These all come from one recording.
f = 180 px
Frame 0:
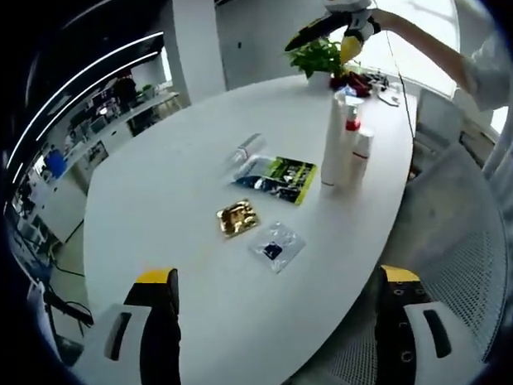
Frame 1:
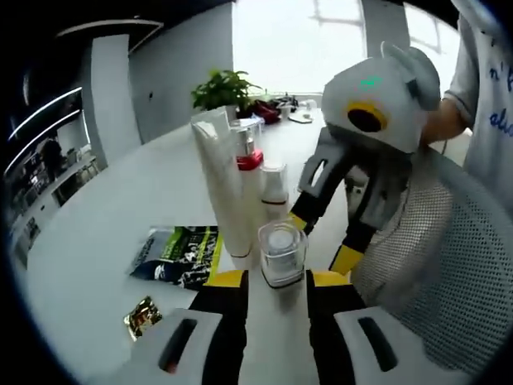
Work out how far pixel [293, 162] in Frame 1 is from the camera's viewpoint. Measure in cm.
46.7 cm
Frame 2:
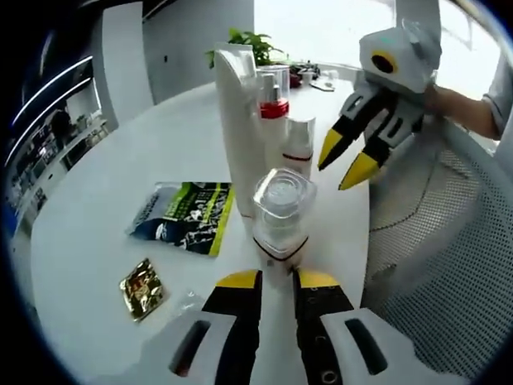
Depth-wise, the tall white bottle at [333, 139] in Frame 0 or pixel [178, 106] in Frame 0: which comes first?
the tall white bottle at [333, 139] in Frame 0
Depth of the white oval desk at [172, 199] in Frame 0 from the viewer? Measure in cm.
36.7 cm
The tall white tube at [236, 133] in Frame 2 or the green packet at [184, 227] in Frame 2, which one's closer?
the tall white tube
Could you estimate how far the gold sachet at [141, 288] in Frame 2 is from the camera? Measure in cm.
15.4 cm
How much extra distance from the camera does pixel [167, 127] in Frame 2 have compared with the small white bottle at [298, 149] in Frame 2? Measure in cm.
34.9 cm
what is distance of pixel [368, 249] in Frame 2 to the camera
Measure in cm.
16.9 cm
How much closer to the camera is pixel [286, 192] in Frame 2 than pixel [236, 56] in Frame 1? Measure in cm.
181.6 cm
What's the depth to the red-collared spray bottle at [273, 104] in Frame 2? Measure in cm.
14.7 cm
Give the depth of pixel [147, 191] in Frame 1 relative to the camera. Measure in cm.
42.6 cm
